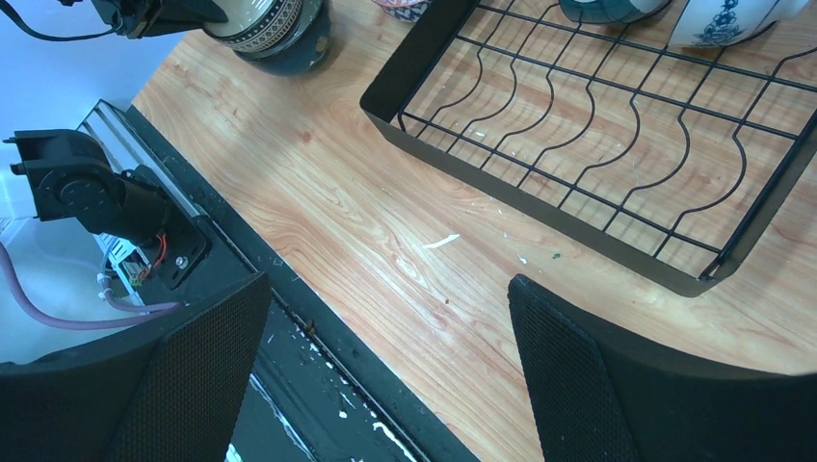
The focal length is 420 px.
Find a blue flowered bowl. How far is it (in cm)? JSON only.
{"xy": [719, 23], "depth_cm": 26.1}
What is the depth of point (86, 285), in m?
0.531
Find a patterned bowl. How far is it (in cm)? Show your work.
Position in the image: (256, 28)
Edges: (203, 26), (291, 26)
Span in pixels = 291 - 203 = 88 px
Physical span: about 8.6 cm
Depth = focal length * physical span / span in pixels = 420 * 8.6 / 88 = 41.0 cm
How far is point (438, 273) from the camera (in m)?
0.354
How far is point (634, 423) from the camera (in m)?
0.068
